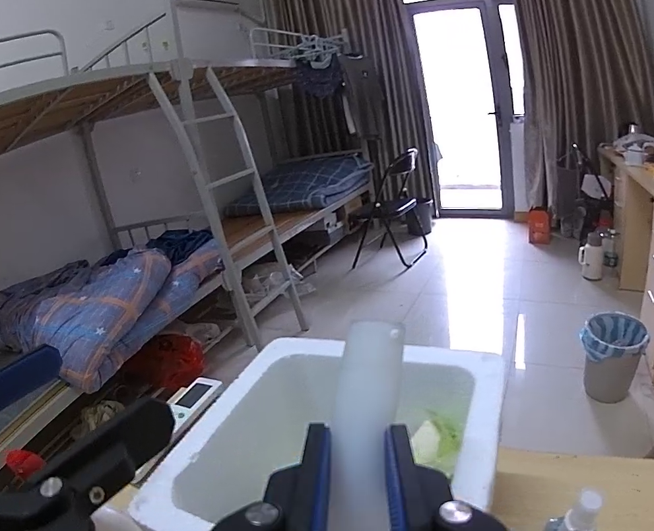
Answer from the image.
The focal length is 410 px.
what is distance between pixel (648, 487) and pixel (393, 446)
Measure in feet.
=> 1.1
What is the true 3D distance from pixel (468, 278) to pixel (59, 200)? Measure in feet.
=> 8.4
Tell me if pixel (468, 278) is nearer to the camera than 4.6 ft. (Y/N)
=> N
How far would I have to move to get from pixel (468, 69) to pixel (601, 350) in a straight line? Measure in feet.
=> 9.1
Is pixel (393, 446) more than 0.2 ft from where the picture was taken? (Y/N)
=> Y
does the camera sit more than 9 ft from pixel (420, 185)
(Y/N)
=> Y
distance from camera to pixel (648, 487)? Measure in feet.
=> 0.8
